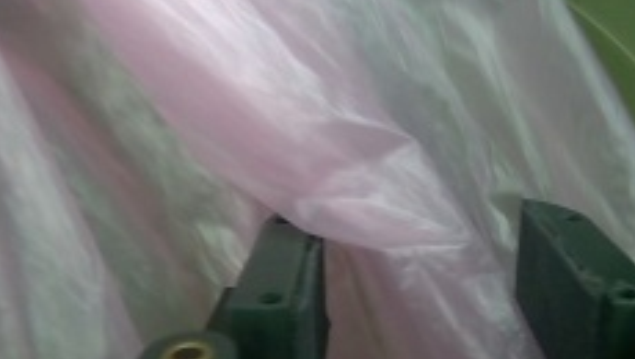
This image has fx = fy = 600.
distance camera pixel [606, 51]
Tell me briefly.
The z-distance from the camera to pixel [606, 51] is 16.7 cm.

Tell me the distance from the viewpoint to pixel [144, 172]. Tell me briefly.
The camera is separated from pixel [144, 172] by 11.6 cm.

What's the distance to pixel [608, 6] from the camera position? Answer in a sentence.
Relative to the camera, pixel [608, 6] sits at a depth of 16.2 cm.

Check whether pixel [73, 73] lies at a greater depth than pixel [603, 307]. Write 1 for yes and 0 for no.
1

